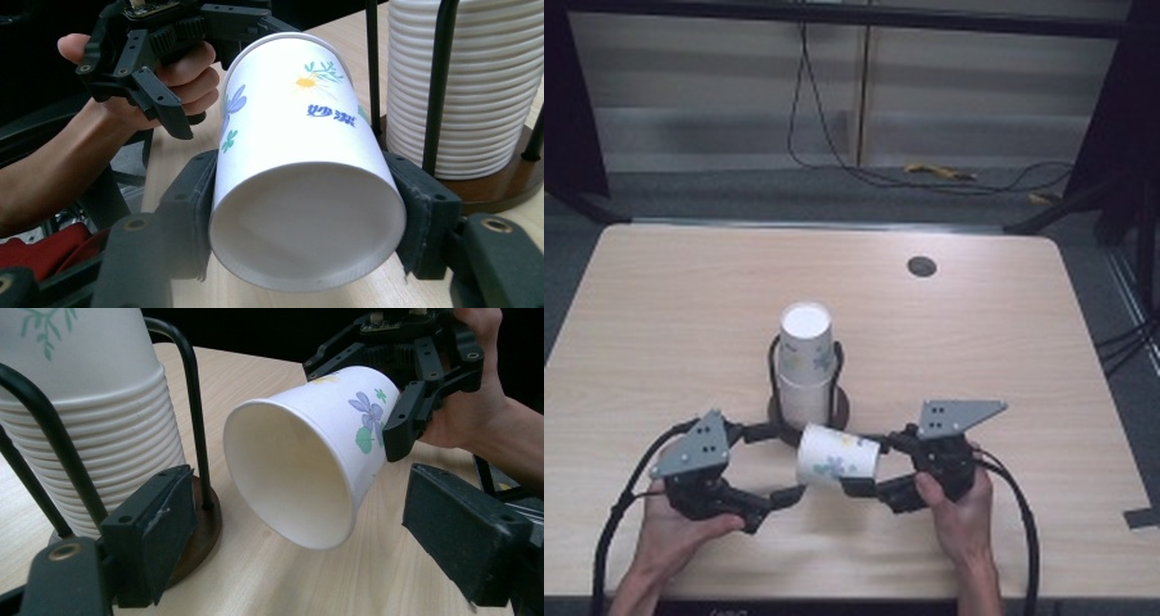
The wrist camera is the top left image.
Q: depth from camera for the cup @ <301, 167>
[A] 3 cm
[B] 5 cm
A: [B]
Q: depth from camera for point <346, 240>
[A] 10 cm
[B] 7 cm
A: [B]
Q: depth from camera for point <250, 230>
[A] 3 cm
[B] 6 cm
A: [B]
